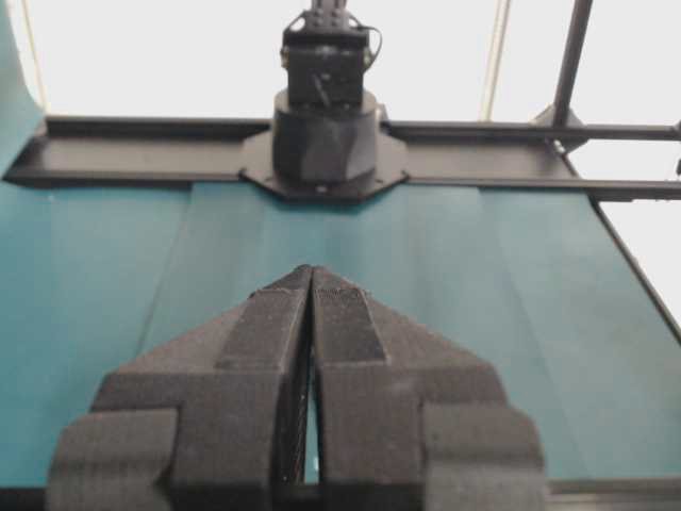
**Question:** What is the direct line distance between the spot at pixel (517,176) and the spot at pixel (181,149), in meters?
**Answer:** Roughly 0.327 meters.

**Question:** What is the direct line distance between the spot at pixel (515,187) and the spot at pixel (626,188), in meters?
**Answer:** Roughly 0.099 meters.

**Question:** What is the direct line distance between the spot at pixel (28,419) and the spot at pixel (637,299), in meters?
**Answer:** Roughly 0.400 meters.

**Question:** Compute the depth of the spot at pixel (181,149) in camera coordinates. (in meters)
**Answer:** Roughly 0.672 meters from the viewpoint.

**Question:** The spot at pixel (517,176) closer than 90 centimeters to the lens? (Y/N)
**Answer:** Y

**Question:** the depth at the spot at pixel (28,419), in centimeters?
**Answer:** About 36.7 centimeters from the camera.

